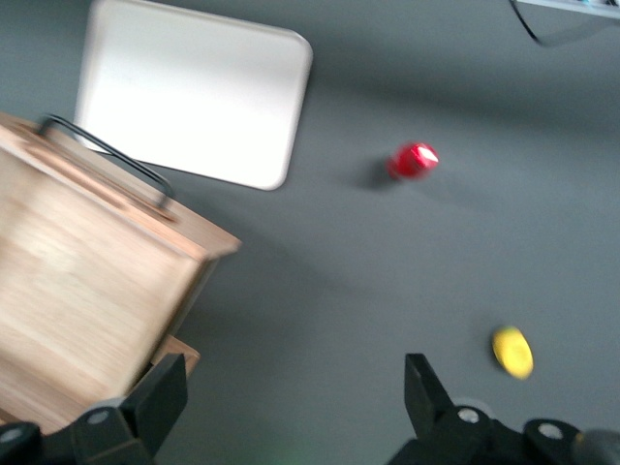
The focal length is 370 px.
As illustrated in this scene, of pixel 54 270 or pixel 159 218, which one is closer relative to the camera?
pixel 159 218

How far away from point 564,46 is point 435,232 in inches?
14.97

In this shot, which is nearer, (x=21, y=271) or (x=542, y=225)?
(x=21, y=271)

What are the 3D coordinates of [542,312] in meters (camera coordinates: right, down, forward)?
(0.413, 0.144, 0.669)

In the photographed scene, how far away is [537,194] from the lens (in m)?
0.650

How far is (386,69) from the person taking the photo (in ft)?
2.101

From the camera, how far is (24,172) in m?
0.444

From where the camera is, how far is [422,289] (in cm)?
67.4

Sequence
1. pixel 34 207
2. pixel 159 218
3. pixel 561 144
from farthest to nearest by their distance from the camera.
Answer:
pixel 561 144
pixel 34 207
pixel 159 218

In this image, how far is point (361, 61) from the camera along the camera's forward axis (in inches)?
25.22

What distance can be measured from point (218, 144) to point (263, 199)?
0.411ft

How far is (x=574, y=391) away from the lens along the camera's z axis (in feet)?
2.230

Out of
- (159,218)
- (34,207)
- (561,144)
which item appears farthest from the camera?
(561,144)

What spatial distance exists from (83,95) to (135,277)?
425 mm

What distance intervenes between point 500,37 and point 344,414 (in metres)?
0.727

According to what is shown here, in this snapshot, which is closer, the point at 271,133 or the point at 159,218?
the point at 159,218

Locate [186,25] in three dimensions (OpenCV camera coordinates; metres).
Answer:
(-0.223, -0.362, 0.645)

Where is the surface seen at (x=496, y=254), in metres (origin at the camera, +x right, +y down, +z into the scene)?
(0.324, 0.038, 0.662)

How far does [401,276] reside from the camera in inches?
26.50

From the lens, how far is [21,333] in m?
0.463

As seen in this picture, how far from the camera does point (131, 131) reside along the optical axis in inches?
26.22

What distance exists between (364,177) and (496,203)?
0.237 m

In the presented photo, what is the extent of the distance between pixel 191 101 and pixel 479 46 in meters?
0.506
